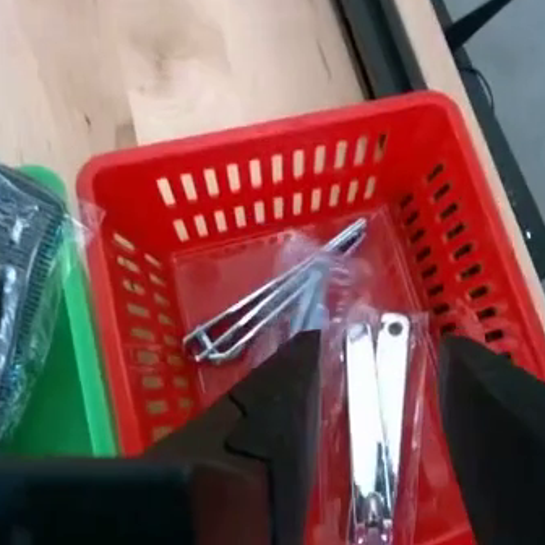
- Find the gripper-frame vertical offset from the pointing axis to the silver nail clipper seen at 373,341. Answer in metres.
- Down by 0.04 meters.
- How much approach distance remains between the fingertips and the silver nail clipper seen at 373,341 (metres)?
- 0.07 meters.
